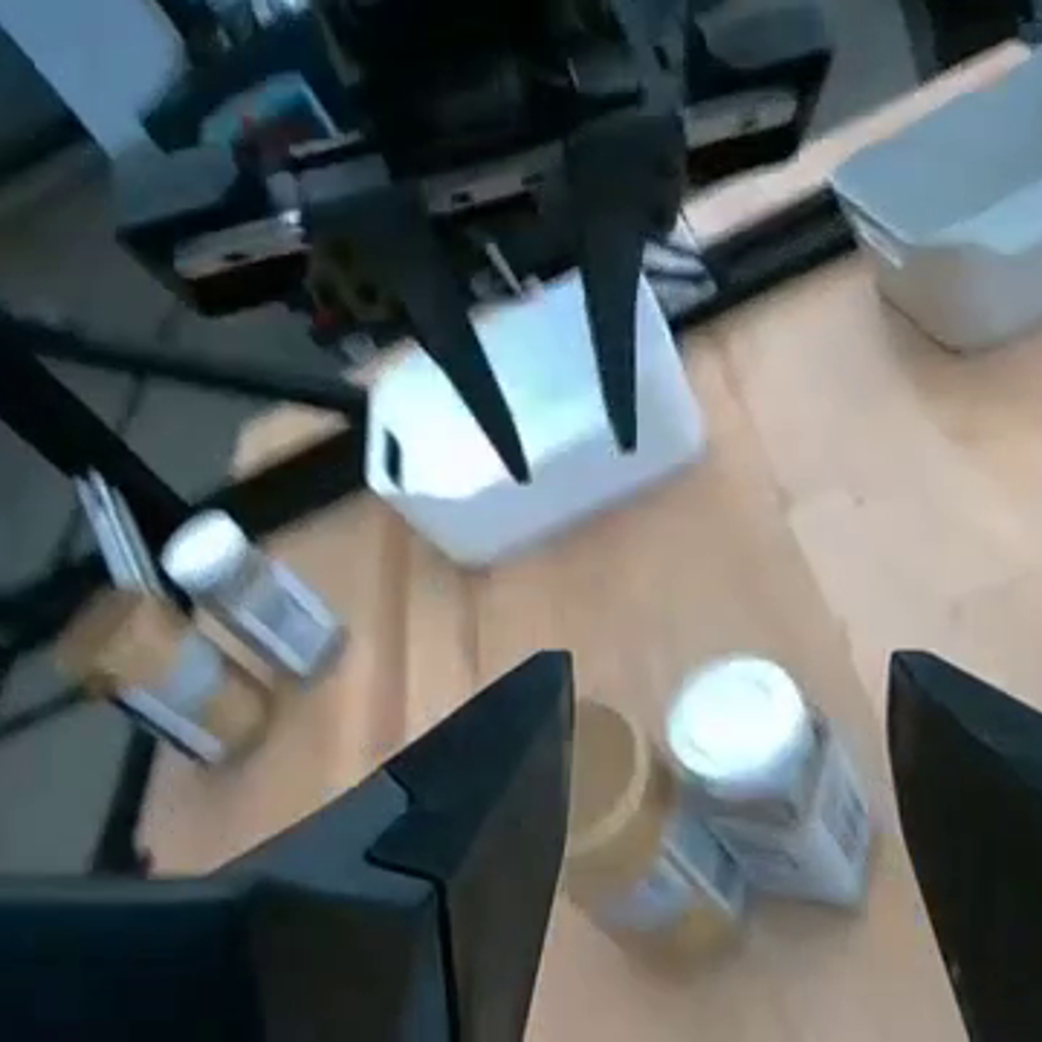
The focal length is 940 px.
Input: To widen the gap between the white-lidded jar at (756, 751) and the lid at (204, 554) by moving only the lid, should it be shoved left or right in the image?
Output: left
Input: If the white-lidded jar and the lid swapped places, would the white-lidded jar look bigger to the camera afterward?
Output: no
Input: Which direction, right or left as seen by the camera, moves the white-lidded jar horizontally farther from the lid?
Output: right
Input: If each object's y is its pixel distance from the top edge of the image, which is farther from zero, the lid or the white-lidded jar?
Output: the white-lidded jar
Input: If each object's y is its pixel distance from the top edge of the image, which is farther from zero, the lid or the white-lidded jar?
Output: the white-lidded jar
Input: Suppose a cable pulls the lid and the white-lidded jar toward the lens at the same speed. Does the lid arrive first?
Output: no
